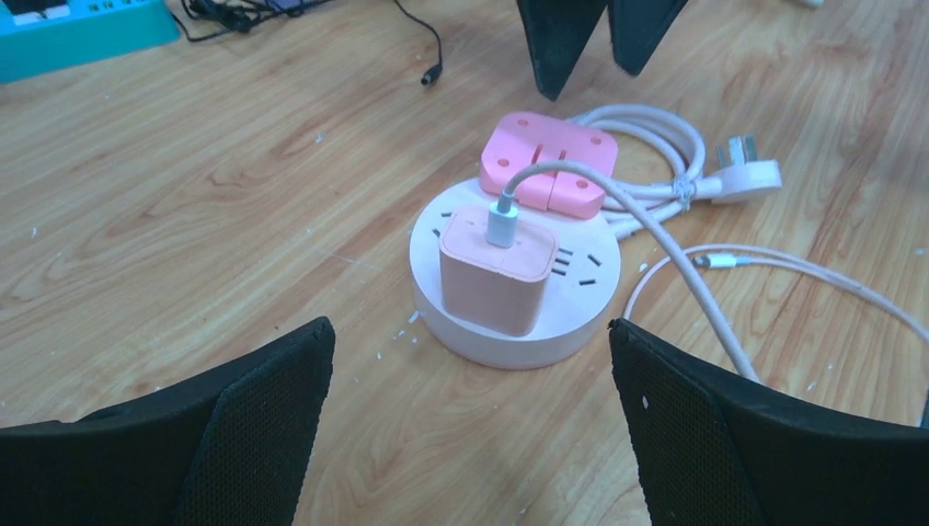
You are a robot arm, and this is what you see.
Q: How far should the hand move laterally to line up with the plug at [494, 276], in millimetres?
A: Right 8 millimeters.
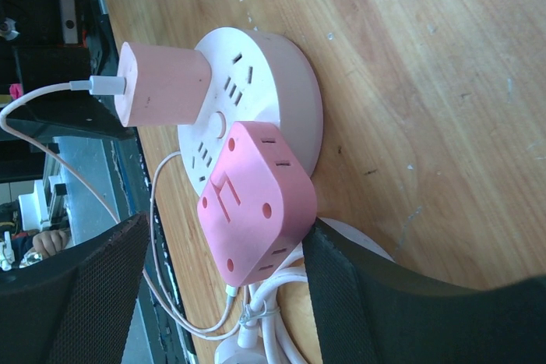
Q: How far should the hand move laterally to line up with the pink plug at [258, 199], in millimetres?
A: Right 14 millimeters.
